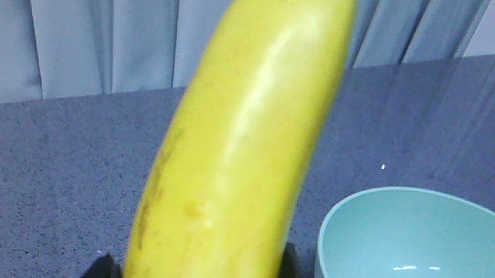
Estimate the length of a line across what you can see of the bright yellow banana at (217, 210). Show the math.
Real size ≈ 3.5 cm
Opposite edges: (143, 194), (288, 225)
Size in pixels = √((288 - 143)² + (225 - 194)²) = 148 px
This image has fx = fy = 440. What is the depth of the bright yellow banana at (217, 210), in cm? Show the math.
Distance from the camera = focal length · real size / size in pixels = 440 · 3.5 / 148 = 10.4 cm
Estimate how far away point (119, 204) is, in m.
0.468
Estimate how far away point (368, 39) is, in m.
0.790
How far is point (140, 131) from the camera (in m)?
0.582
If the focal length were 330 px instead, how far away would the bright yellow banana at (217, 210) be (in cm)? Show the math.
Distance from the camera = focal length · real size / size in pixels = 330 · 3.5 / 148 = 7.8 cm
